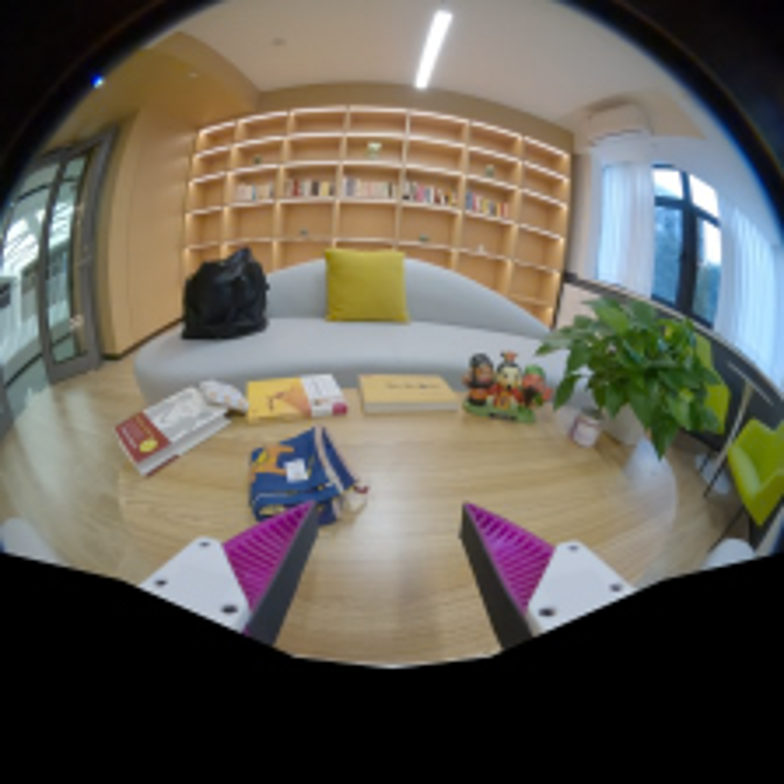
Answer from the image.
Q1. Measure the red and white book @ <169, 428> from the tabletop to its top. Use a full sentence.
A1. The red and white book @ <169, 428> stands 0.036 m high.

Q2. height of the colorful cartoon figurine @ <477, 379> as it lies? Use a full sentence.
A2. The colorful cartoon figurine @ <477, 379> stands 0.114 m high.

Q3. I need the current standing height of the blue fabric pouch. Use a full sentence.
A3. The blue fabric pouch stands 0.065 m high.

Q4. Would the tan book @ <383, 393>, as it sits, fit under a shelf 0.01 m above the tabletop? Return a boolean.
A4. false

